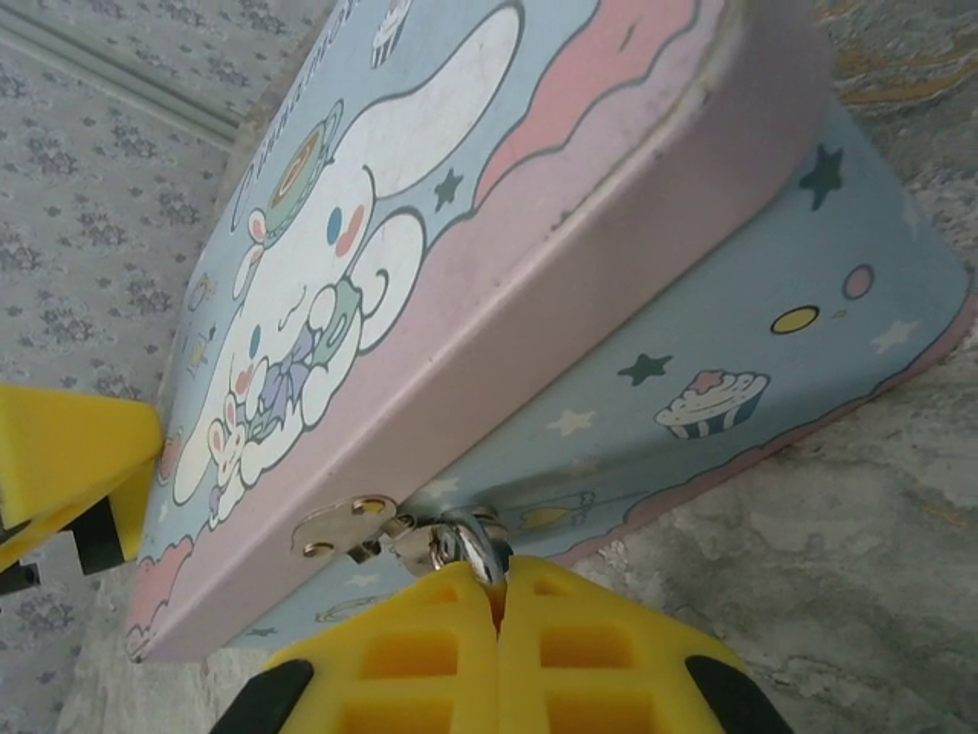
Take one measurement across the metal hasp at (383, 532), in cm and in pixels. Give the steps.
True size ≈ 3.2 cm
Edge pixels: (300, 522), (510, 549)
Apparent size = √((510 − 300)² + (549 − 522)²) = 212 px
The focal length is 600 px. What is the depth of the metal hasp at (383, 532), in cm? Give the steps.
Depth = focal length × true size / apparent size = 600 × 3.2 / 212 = 9.1 cm
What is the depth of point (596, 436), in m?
0.089
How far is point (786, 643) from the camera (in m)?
0.099
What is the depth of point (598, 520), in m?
0.117
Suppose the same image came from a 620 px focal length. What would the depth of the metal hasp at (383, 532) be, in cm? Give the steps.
Depth = focal length × true size / apparent size = 620 × 3.2 / 212 = 9.4 cm
